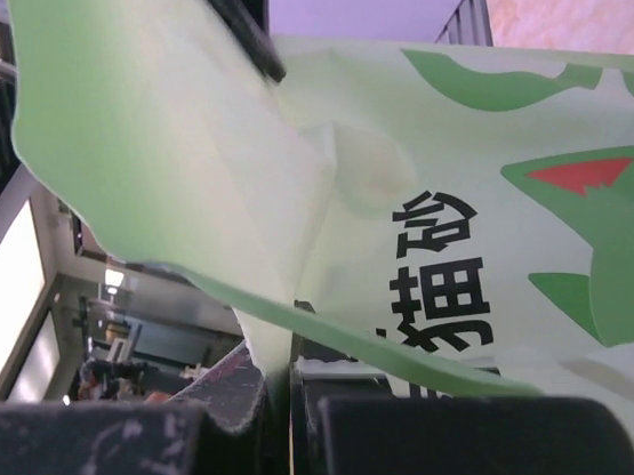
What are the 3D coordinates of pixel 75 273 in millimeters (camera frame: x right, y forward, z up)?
(-2026, 4082, -302)

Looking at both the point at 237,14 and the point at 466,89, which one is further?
the point at 466,89

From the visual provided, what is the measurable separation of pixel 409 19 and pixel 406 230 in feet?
2.080

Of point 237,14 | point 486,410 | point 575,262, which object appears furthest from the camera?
point 575,262

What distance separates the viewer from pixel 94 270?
13.479 ft

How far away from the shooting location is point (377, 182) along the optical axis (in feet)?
0.571

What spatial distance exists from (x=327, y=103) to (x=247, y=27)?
38 mm

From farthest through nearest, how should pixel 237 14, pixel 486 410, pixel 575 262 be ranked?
pixel 575 262 → pixel 237 14 → pixel 486 410

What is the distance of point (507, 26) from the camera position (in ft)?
1.755

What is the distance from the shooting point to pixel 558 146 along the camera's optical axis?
18.0 cm

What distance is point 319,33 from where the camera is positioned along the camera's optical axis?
74.3 cm

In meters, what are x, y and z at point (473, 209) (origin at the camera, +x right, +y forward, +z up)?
(0.054, 0.173, 0.010)

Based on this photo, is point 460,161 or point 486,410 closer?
point 486,410

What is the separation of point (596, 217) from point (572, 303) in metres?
0.033

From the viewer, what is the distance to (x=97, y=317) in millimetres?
4165

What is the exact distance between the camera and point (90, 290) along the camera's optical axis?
13.587ft

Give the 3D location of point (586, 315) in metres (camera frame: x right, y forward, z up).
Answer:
(0.086, 0.158, -0.025)

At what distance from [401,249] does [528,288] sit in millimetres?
42

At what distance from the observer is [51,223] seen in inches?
155.12

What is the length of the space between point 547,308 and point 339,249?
6.9 cm

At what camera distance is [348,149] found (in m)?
0.170

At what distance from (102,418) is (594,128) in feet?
0.638
